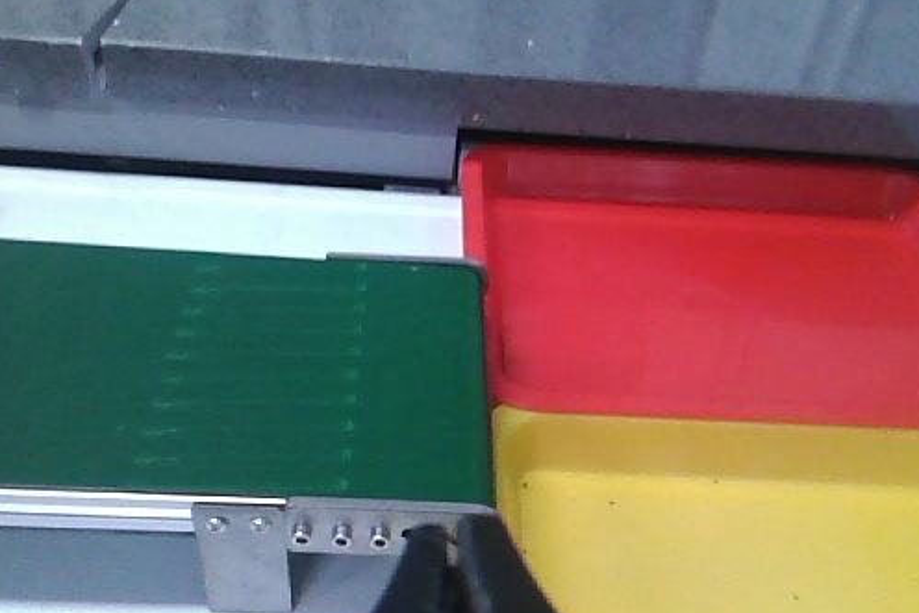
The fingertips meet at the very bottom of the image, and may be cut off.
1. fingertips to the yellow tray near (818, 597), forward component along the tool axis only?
about 0.236 metres
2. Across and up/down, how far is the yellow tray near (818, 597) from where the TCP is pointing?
right: 0.153 metres; down: 0.171 metres
